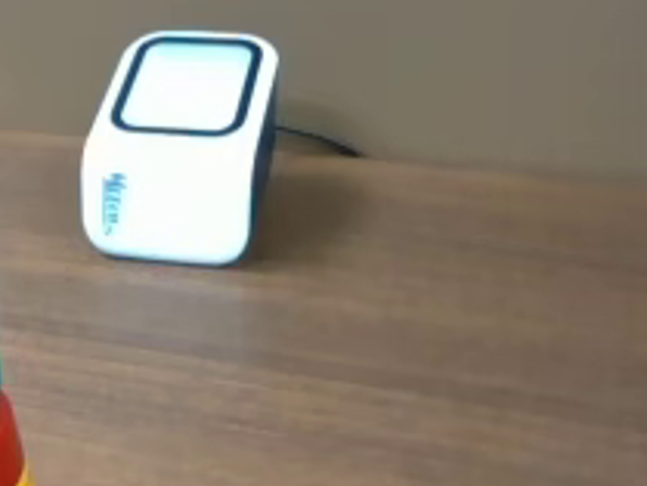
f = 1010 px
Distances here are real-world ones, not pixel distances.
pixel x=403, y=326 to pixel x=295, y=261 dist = 7.8 centimetres
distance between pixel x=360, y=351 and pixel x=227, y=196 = 10.5 centimetres
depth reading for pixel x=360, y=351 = 46.2 centimetres
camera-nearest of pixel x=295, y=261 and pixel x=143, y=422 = pixel x=143, y=422
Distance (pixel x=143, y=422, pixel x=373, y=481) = 9.5 centimetres
